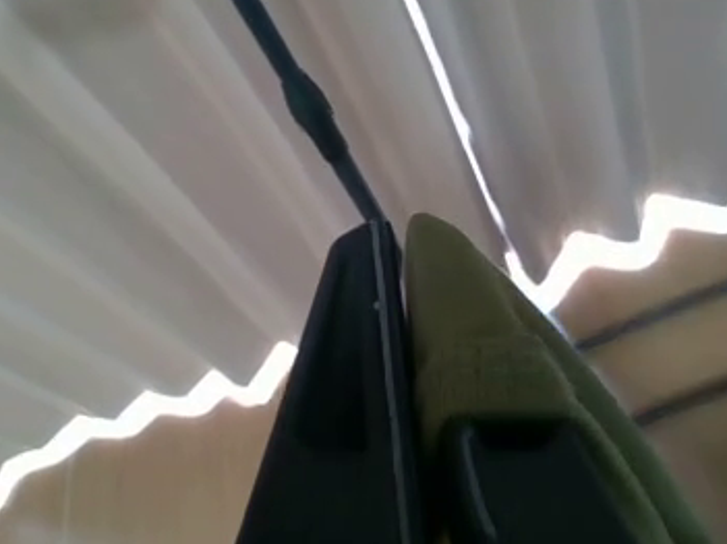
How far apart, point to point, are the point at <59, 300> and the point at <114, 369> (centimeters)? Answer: 25.7 centimeters
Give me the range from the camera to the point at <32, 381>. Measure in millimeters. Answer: 1357 millimeters
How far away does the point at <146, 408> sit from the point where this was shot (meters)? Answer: 1.540 meters
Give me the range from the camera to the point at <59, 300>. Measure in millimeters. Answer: 1165 millimeters
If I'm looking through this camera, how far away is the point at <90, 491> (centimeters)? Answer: 151.0 centimeters
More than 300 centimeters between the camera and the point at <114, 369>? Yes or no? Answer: No
